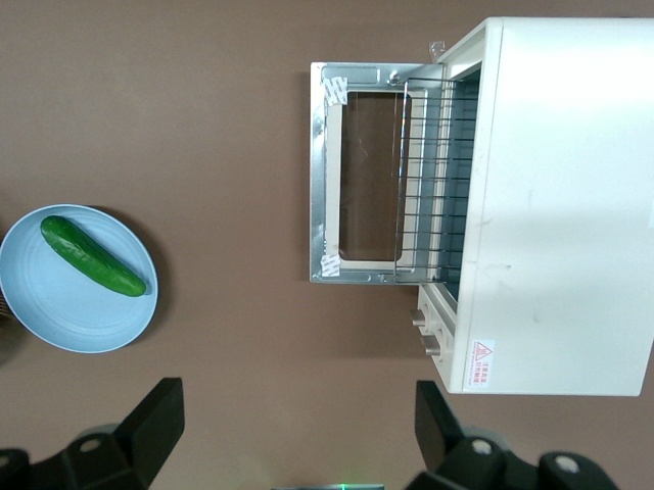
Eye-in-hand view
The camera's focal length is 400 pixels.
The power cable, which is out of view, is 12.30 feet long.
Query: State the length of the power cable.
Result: 12.30 feet
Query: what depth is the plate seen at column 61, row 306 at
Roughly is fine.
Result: About 59 cm from the camera.
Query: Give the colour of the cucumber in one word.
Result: green
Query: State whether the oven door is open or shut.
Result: The oven door is open.
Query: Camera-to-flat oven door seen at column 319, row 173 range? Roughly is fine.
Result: Roughly 52 cm.
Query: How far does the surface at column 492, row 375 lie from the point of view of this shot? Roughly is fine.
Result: About 40 cm.
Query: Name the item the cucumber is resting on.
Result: a plate
